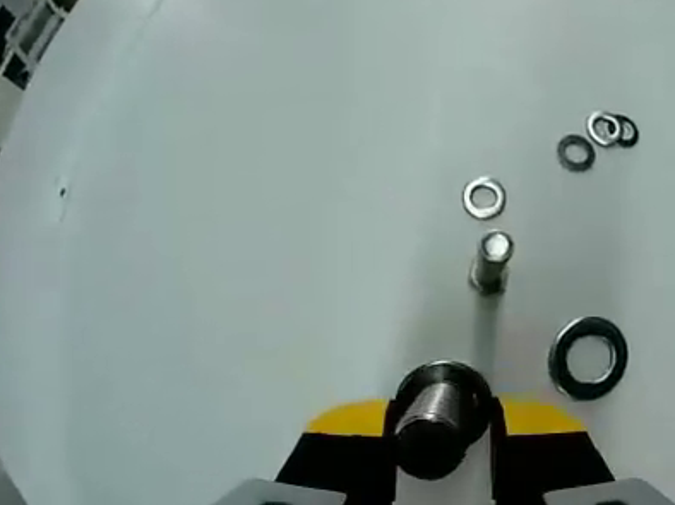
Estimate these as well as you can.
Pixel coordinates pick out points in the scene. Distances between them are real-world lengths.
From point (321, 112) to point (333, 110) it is 0.7 centimetres.
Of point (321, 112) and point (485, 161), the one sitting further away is point (321, 112).
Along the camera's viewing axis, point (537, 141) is 14.5 centimetres out.
